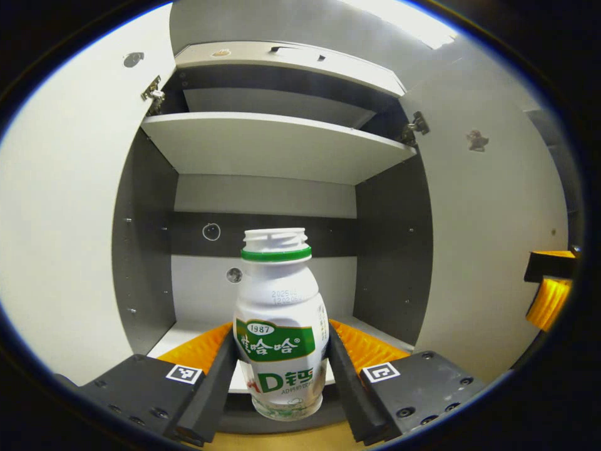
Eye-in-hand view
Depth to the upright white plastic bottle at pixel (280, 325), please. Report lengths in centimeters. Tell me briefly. The depth of the upright white plastic bottle at pixel (280, 325) is 9.0 centimeters.
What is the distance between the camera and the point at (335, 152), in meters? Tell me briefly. The range from the camera to the point at (335, 152) is 0.368 meters.
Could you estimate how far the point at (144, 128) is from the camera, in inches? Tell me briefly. In this image, the depth of the point at (144, 128) is roughly 8.4 inches.
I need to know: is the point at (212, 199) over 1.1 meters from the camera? No
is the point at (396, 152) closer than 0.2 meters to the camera No
